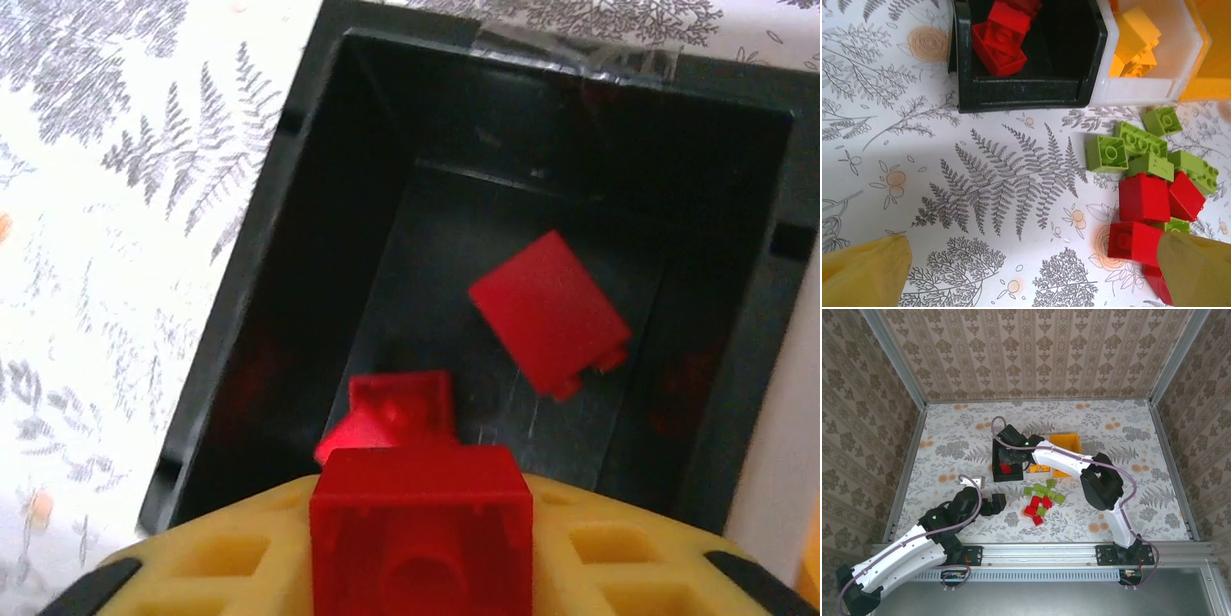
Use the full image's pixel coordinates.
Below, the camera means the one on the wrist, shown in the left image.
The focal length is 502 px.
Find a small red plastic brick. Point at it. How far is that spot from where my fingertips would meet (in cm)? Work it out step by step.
Where the fingertips would meet: at (420, 498), depth ≈ 9.3 cm
Small red plastic brick: at (422, 507), depth ≈ 6.7 cm
Ahead = object depth − fingertip depth = 6.7 − 9.3 = -2.6 cm
Right of the fingertips ≈ 0.0 cm
Down from the fingertips ≈ -0.9 cm
Total distance = √(ahead² + right² + down²) = √((-2.6)² + 0.0² + (-0.9)²) = 2.8 cm
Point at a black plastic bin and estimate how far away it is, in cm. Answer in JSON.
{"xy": [276, 295], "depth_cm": 13.1}
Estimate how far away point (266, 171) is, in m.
0.123
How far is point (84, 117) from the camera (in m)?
0.239
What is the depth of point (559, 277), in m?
0.147
